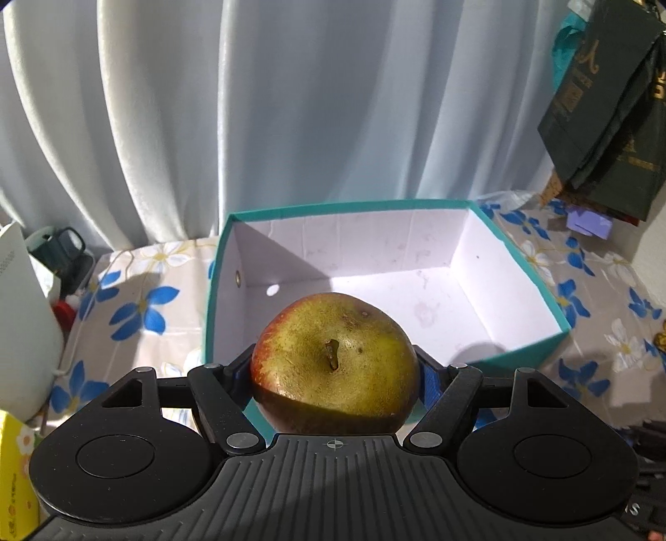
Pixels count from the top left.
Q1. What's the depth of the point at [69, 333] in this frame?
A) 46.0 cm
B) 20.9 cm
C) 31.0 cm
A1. C

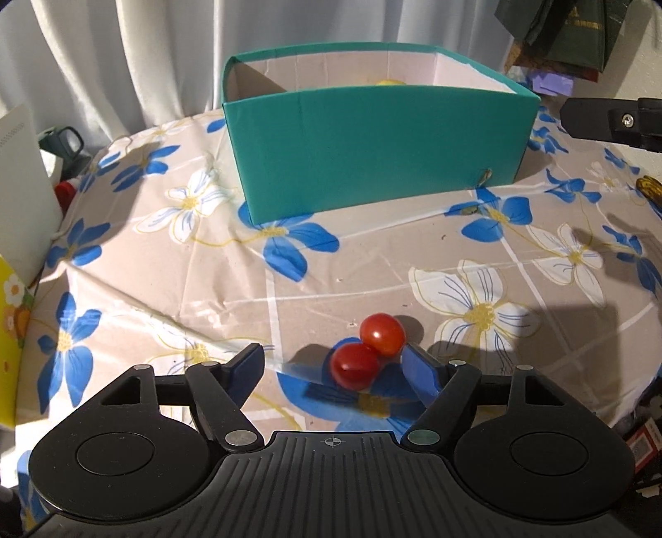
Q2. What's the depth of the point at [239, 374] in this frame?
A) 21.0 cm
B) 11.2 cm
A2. B

